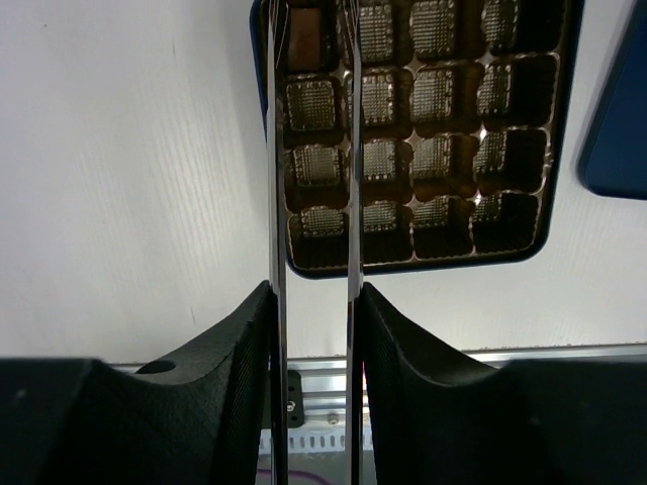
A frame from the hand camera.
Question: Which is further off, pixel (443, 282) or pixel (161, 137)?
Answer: pixel (443, 282)

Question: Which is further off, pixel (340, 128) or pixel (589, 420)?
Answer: pixel (340, 128)

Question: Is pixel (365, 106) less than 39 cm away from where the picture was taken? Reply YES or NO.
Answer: YES

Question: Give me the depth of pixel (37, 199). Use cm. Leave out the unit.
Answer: 31.4

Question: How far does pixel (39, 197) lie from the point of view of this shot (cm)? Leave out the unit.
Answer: 31.4

